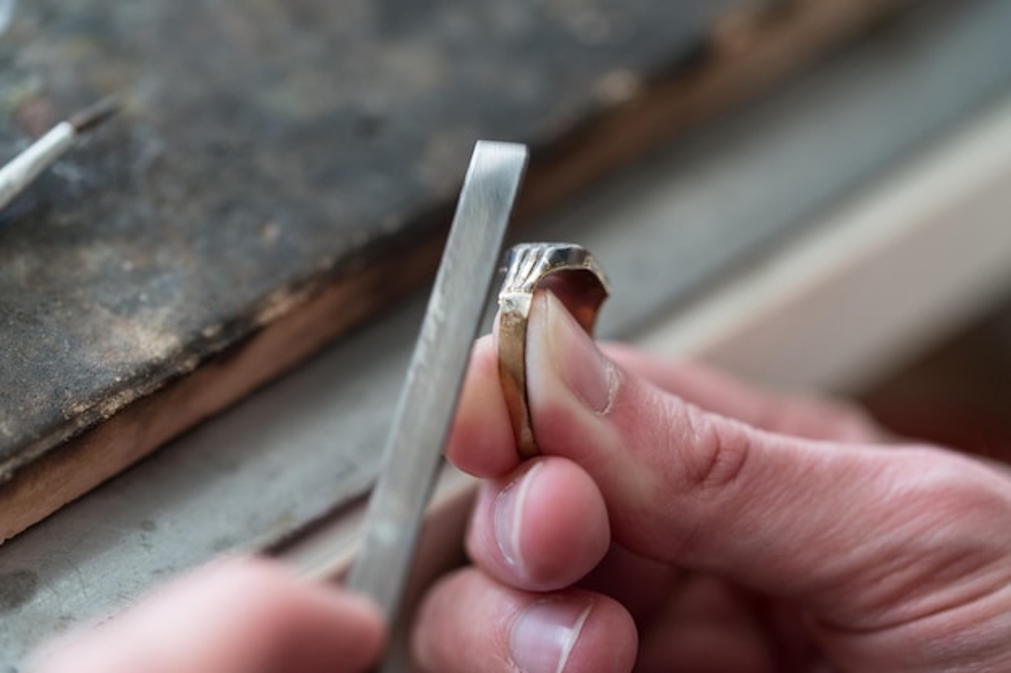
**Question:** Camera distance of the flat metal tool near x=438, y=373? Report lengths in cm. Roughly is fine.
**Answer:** 18 cm

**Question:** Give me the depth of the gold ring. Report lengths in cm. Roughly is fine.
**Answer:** 19 cm

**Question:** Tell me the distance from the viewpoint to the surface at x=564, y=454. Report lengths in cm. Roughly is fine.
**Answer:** 20 cm

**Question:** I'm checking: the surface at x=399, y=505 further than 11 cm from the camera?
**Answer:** yes

